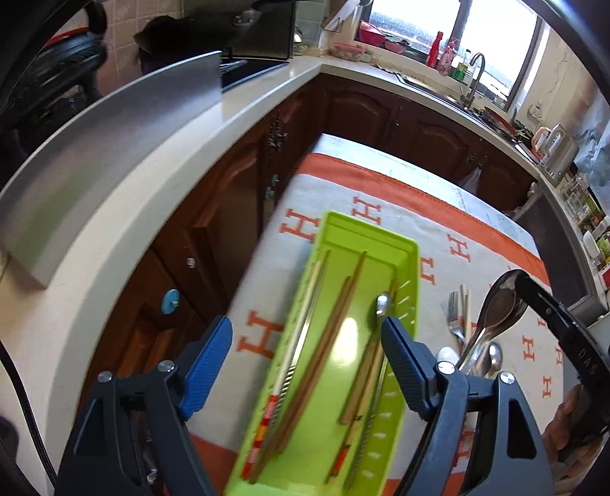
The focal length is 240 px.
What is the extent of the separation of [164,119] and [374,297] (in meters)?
0.321

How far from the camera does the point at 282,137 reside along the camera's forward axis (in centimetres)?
54.1

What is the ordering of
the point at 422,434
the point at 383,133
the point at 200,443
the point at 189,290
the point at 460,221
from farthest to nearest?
1. the point at 383,133
2. the point at 460,221
3. the point at 189,290
4. the point at 422,434
5. the point at 200,443

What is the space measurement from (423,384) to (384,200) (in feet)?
1.093

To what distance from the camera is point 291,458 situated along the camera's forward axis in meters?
0.154

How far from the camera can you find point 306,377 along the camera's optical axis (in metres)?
0.196

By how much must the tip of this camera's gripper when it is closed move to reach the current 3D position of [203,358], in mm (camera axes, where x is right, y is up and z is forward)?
(-40, -5, -50)

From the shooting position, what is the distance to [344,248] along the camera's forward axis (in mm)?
286

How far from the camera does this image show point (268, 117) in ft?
1.359

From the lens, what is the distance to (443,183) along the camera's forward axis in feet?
1.456

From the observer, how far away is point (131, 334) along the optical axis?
8.22 inches

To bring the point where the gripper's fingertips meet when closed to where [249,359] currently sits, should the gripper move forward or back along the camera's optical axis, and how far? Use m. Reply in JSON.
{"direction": "forward", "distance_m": 0.072}

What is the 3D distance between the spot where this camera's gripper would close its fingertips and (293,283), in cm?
12.4

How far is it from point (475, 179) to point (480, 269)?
2.389ft

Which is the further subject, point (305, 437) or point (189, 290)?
point (189, 290)

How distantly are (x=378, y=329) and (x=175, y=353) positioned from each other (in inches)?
12.48

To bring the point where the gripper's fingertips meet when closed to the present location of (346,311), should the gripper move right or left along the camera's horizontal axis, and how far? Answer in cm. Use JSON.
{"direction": "right", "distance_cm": 4.6}

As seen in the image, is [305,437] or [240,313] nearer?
[305,437]

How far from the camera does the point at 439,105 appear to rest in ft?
2.020

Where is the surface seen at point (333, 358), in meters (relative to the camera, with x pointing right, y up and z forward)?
(0.029, -0.097, 0.213)

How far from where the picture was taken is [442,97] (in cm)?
78.0

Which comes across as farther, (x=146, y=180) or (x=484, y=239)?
(x=484, y=239)

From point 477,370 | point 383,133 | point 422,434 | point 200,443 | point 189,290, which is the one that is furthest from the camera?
point 383,133

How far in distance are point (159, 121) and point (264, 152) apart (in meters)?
0.314

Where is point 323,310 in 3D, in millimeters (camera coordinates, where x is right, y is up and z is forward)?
(21, -53, 239)

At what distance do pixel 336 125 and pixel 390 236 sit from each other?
0.750m

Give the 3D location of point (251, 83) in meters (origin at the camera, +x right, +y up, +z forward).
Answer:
(-0.105, 0.350, 0.362)
